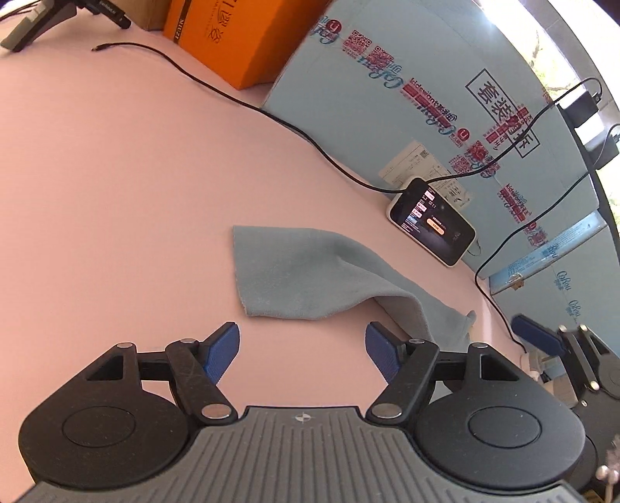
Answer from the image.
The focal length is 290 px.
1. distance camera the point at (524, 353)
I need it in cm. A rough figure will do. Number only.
47
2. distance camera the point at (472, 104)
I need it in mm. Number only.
260
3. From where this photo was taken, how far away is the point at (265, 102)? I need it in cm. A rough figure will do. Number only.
33
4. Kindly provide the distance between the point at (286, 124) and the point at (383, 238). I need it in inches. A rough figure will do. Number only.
7
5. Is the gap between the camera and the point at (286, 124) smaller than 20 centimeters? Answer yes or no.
No.
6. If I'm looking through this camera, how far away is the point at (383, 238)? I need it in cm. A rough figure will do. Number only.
34
